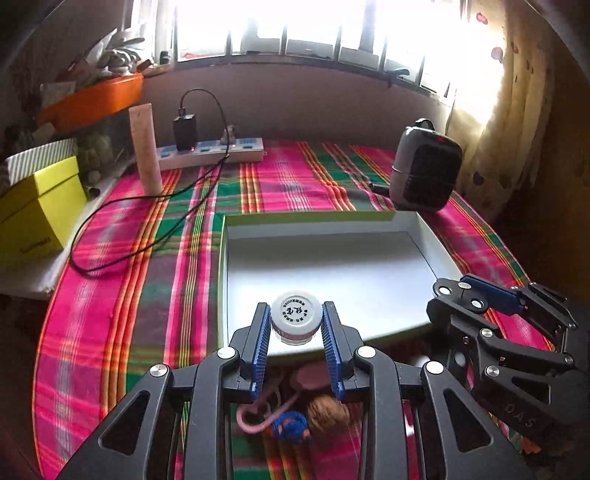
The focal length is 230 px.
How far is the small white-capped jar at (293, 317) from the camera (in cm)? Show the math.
Real span ≈ 2.6 cm
Edges: (271, 320), (323, 315)
Apparent span = √((323 − 271)² + (320 − 315)²) = 52 px
Depth = focal length × real span ÷ apparent span = 230 × 2.6 ÷ 52 = 11.5 cm
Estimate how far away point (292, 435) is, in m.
0.110
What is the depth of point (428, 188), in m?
0.299
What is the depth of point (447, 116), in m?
0.540
